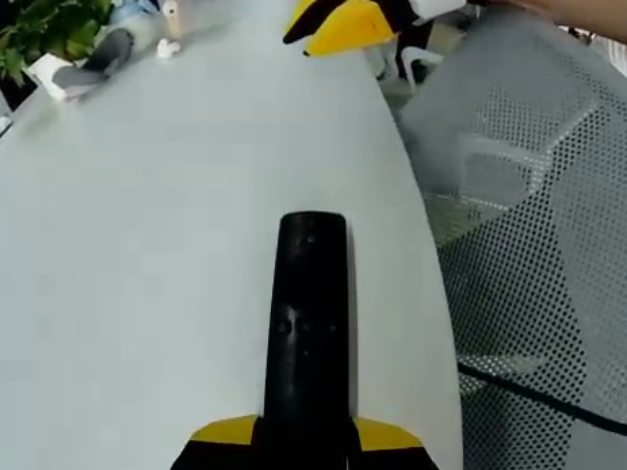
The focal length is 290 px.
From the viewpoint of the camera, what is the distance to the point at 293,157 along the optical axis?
0.203 metres

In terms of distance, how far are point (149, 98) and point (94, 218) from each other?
19.0 cm

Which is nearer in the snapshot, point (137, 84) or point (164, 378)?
point (164, 378)

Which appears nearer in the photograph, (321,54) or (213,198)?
(321,54)

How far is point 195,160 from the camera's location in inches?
8.07

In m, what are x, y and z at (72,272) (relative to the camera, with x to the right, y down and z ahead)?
(-0.174, 0.020, 0.151)

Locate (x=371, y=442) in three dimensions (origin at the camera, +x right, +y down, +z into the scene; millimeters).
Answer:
(20, 67, 75)

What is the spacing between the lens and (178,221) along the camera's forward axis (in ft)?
0.565

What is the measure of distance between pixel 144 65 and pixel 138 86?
0.107 metres

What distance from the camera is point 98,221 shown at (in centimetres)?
17.6

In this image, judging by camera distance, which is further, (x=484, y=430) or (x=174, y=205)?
(x=174, y=205)

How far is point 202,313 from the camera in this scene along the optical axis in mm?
138

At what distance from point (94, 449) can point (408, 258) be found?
0.711 feet

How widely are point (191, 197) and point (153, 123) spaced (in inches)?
5.27

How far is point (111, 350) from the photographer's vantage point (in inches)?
4.87

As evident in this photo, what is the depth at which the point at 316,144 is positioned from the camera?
211 mm

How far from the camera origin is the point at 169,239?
16.5 centimetres

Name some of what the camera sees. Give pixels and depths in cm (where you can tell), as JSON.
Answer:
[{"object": "white worktop", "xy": [130, 264], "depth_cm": 15.5}, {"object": "potted plant", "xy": [64, 8]}, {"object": "mesh chair", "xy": [566, 239]}, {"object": "black remote control", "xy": [306, 354], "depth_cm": 10.5}]
